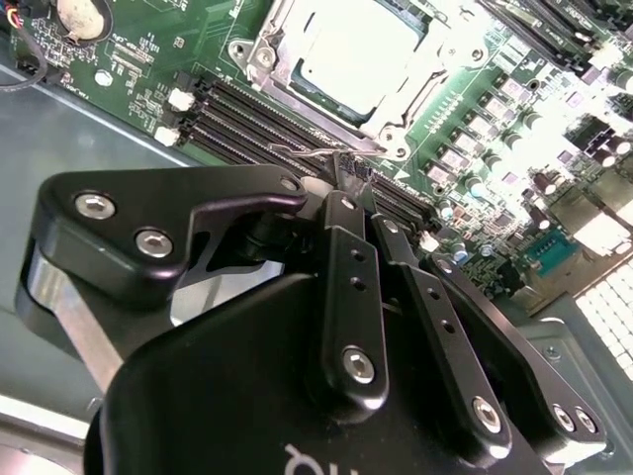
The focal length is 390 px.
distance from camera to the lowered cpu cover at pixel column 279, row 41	6.9 inches
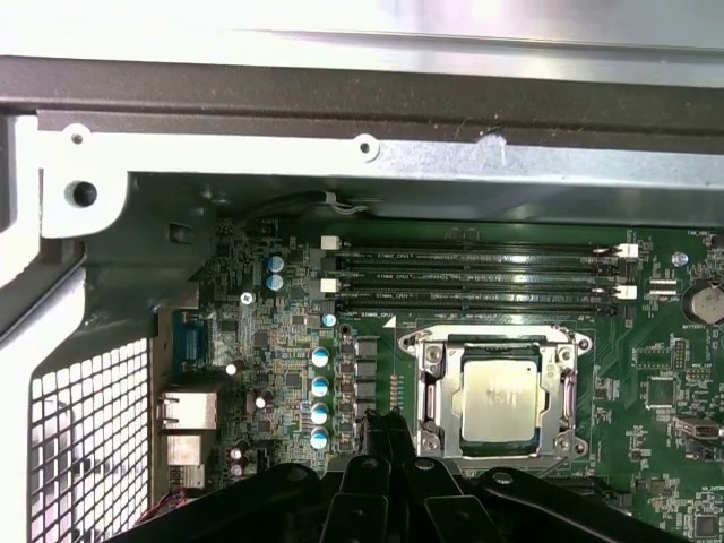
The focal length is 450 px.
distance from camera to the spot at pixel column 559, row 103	3.1 inches
